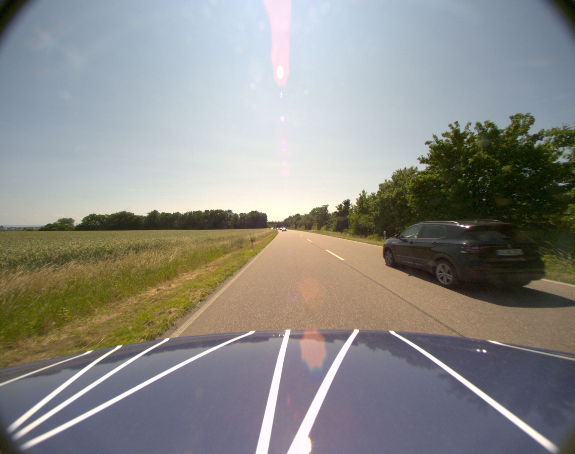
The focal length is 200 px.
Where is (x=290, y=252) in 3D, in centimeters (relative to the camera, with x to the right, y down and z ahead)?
(14, 153, 1311)

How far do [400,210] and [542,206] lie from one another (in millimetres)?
10651

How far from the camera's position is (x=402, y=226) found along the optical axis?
75.6 feet

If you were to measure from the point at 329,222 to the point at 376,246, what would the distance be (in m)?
38.8

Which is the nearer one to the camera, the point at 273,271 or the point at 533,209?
the point at 273,271

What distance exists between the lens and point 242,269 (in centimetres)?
807

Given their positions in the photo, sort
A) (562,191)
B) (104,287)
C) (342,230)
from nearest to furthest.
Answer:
(104,287)
(562,191)
(342,230)

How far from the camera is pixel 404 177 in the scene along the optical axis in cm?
2154

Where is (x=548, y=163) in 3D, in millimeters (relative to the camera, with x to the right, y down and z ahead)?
(12977, -3308, 10097)

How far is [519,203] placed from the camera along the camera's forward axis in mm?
9676

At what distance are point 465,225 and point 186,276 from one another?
14.3 meters

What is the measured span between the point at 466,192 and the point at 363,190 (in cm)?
2125

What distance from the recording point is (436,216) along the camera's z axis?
1328 cm

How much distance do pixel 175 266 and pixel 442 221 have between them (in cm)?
1506

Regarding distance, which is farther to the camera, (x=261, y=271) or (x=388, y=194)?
(x=388, y=194)

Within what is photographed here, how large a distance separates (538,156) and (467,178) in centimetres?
301

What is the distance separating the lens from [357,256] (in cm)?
1070

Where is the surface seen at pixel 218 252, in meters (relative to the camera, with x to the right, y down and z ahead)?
(-4.38, 1.47, 12.64)

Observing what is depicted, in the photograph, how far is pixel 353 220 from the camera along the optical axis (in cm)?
2989

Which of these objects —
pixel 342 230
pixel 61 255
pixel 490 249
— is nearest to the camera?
pixel 490 249

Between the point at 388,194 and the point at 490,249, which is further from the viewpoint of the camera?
the point at 388,194

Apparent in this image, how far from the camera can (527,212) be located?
953 centimetres

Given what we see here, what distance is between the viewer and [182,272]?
8081 millimetres
